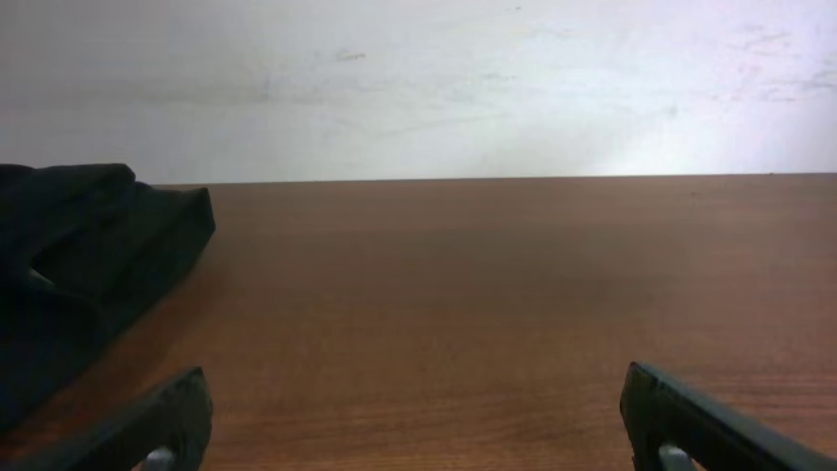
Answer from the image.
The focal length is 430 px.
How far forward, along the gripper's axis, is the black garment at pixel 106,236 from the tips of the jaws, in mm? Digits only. 219
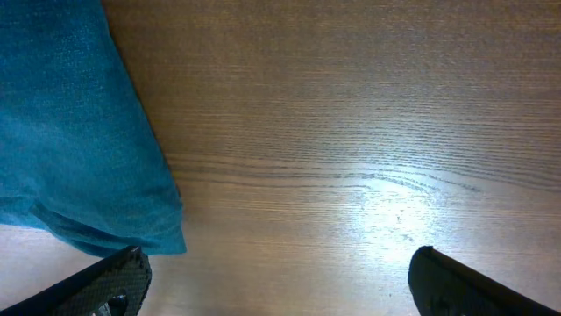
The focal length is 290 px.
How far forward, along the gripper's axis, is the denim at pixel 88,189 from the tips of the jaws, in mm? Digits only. 111
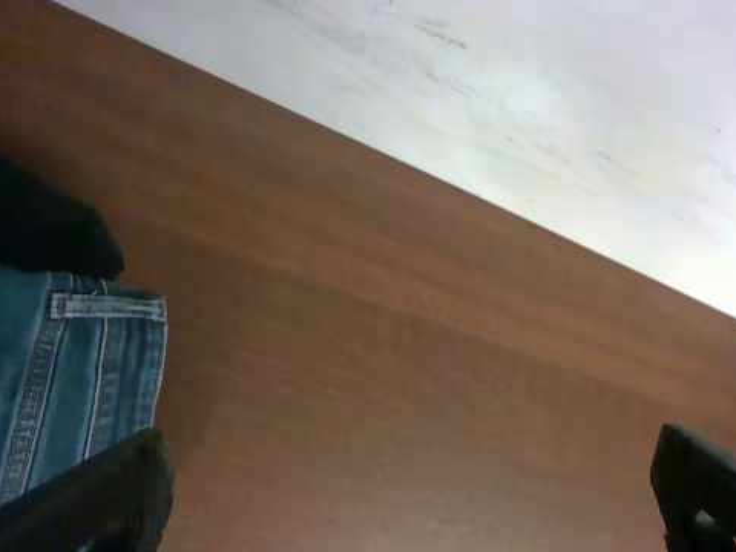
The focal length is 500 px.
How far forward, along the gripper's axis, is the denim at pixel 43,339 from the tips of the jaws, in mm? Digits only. 145
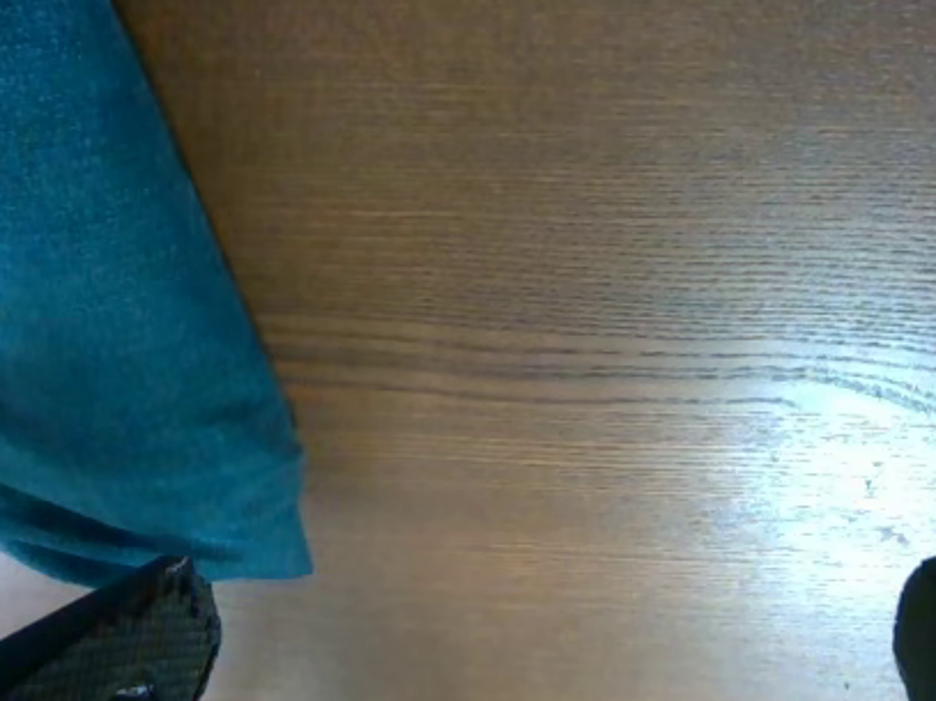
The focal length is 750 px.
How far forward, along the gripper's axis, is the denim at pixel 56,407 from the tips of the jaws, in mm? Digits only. 117
